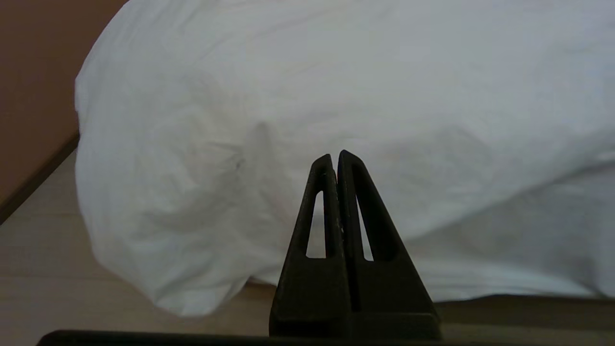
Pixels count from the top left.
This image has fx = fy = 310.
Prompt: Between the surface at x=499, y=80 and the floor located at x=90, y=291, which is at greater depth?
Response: the floor located at x=90, y=291

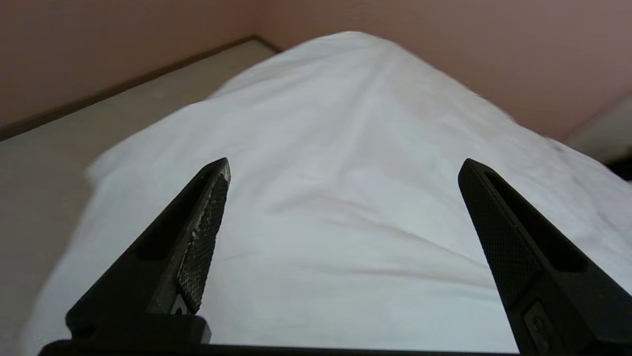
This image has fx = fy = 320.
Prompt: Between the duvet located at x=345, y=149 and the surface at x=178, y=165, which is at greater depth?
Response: the duvet located at x=345, y=149

